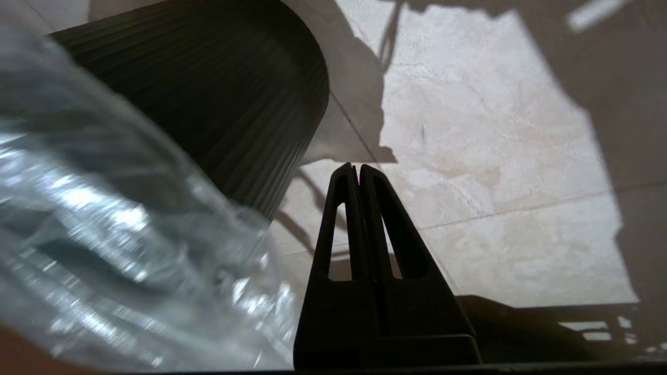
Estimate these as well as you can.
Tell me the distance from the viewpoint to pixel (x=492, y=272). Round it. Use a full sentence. Seen from the camera, pixel (x=492, y=272) lies at a depth of 51 cm.
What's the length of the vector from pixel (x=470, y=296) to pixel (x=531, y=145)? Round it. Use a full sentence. The distance from pixel (x=470, y=296) to pixel (x=531, y=145) is 31 cm.
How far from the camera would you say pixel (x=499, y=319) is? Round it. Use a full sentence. The distance from the camera to pixel (x=499, y=319) comes out to 59 cm.
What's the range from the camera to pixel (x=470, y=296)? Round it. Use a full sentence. The depth at pixel (x=470, y=296) is 57 cm.
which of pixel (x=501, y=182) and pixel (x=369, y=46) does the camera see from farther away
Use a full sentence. Of pixel (x=501, y=182) and pixel (x=369, y=46), the one with the larger depth is pixel (x=501, y=182).
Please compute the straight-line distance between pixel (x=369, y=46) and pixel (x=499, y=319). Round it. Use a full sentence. distance from pixel (x=369, y=46) to pixel (x=499, y=319) is roughly 51 cm
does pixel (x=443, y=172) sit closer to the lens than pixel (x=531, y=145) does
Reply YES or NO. NO
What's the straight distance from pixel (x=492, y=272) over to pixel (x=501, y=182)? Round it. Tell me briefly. Straight-line distance, pixel (x=492, y=272) to pixel (x=501, y=182): 18 cm.
